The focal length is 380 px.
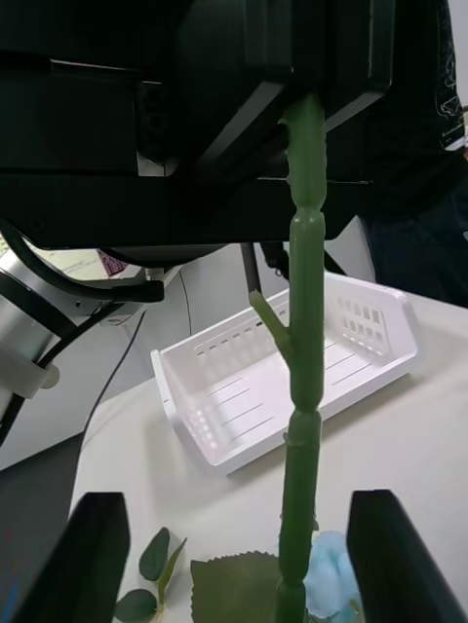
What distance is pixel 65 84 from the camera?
95mm

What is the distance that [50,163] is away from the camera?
9.7 centimetres

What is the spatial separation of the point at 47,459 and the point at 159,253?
2.468 meters

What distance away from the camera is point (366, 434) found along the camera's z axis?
1.589 ft

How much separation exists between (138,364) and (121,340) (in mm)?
179

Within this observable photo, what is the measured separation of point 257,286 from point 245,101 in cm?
112.2

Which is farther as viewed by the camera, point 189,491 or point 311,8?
point 189,491

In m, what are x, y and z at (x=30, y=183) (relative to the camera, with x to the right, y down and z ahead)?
(-0.050, -0.033, 0.096)

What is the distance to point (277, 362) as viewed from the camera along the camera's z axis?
72.0 cm

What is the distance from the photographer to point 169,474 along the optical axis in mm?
560

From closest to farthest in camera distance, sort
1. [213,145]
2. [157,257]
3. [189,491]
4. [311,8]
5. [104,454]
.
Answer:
[311,8] < [213,145] < [157,257] < [189,491] < [104,454]

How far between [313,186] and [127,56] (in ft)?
0.227

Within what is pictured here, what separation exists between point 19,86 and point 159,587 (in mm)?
451

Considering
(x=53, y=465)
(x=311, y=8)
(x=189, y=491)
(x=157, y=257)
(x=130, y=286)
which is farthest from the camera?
(x=53, y=465)

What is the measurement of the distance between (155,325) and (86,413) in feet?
2.177

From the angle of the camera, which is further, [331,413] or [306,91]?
[331,413]

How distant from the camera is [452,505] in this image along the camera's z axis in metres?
0.361

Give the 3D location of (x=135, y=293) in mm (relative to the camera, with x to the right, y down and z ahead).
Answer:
(-48, -10, 196)

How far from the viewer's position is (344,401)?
1.679ft

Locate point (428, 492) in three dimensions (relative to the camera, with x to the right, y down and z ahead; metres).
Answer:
(0.201, 0.181, 0.382)

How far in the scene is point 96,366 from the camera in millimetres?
2146

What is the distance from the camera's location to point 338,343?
70.3 cm

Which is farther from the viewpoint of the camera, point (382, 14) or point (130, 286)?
point (130, 286)
